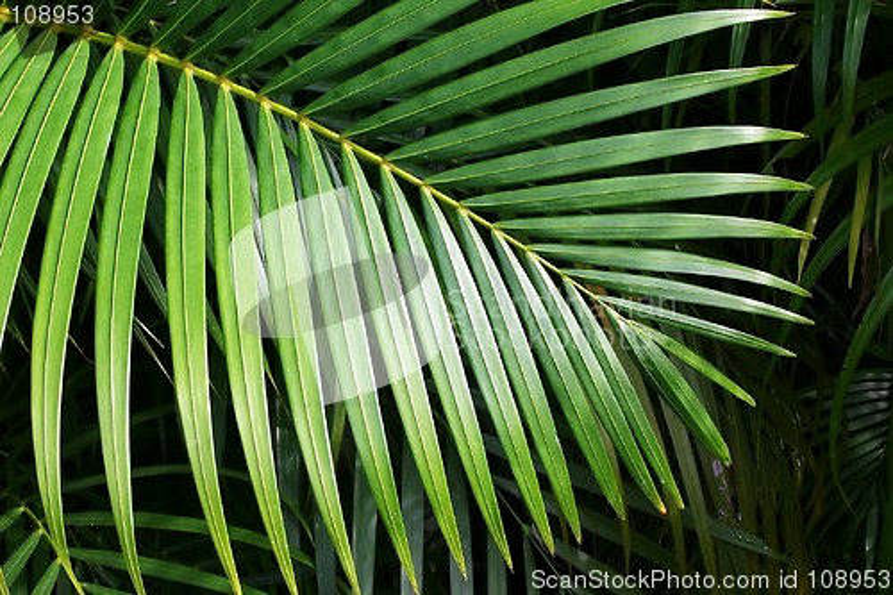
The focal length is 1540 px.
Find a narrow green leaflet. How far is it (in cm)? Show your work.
Location: (74, 252)
Edge pixels: (116, 49), (138, 590)
Span in pixels = √((138 − 116)² + (590 − 49)²) = 541 px
Real span ≈ 42.0 cm
Distance = focal length × real span ÷ span in pixels = 1540 × 42.0 ÷ 541 = 119.6 cm
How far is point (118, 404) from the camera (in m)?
1.116
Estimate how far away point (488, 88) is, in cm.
133.4
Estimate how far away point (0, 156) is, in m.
1.222
